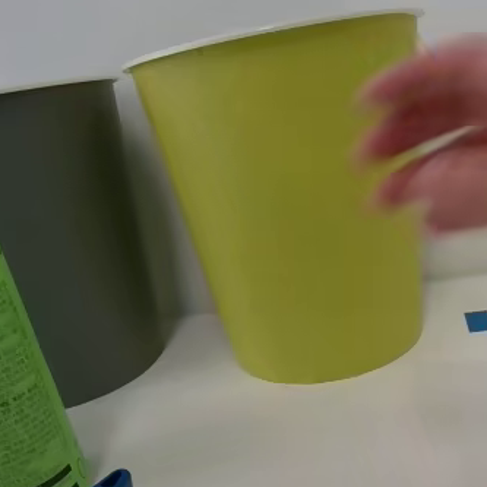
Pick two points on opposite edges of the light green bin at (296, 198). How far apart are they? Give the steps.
Actual span ≈ 23.0 cm
Edge pixels: (269, 30), (319, 381)
Span in pixels = √((319 - 269)² + (381 - 30)²) = 355 px
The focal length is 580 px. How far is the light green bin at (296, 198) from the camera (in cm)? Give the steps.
Distance from the camera = focal length · actual span / span in pixels = 580 · 23.0 / 355 = 37.6 cm
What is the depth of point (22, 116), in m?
0.36
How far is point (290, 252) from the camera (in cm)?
37.3
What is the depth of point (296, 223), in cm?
36.4
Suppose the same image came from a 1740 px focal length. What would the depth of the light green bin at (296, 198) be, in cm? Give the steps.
Distance from the camera = focal length · actual span / span in pixels = 1740 · 23.0 / 355 = 112.7 cm
